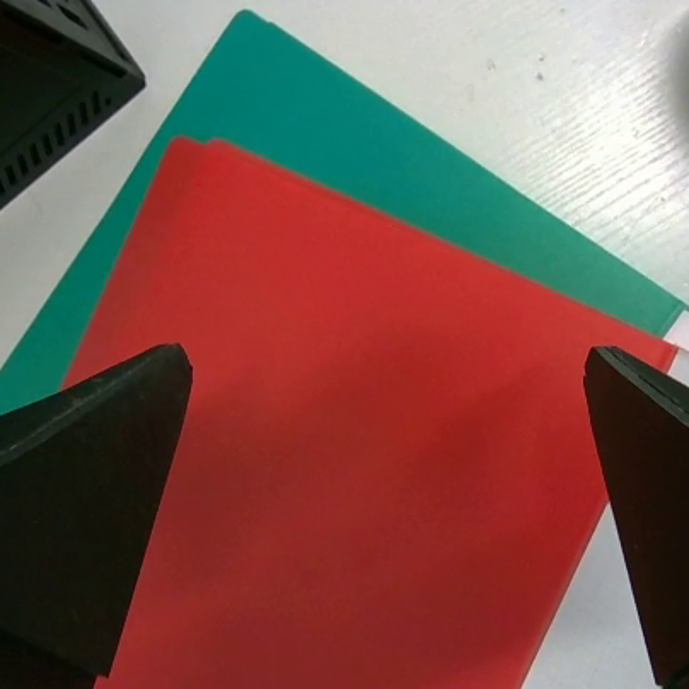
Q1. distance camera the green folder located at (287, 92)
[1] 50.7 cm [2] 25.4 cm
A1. [2]

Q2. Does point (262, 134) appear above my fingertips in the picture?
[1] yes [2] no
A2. [1]

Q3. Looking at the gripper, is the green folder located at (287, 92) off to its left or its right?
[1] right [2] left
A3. [2]

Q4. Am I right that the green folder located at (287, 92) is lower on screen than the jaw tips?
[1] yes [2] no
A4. [2]

